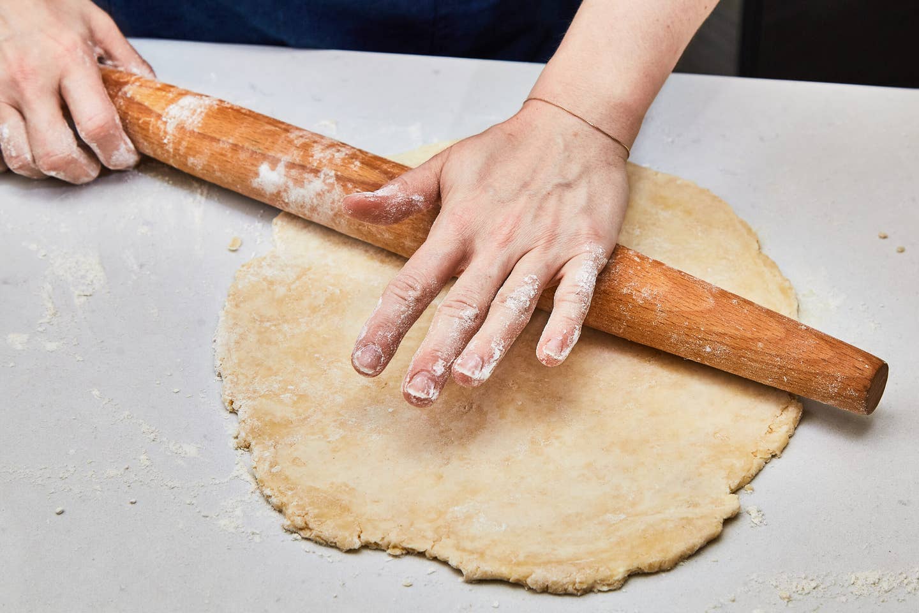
Query: What length does the thin gold bracelet seen at column 584, row 121 have?
(A) 6.1cm (B) 4.2cm
Result: A
Query: In this image, is the pie dough seen at column 510, row 434 narrower than 17cm?
(A) Yes (B) No
Result: B
Query: Camera-to-rolling pin seen at column 620, row 283 range?
(A) 58.8cm (B) 201.5cm (C) 108.9cm
Result: A
Query: Can you estimate how far the thin gold bracelet seen at column 584, row 121 is from the pie dough seen at column 510, row 434?
(A) 12.0cm (B) 18.1cm (C) 7.9cm
Result: B
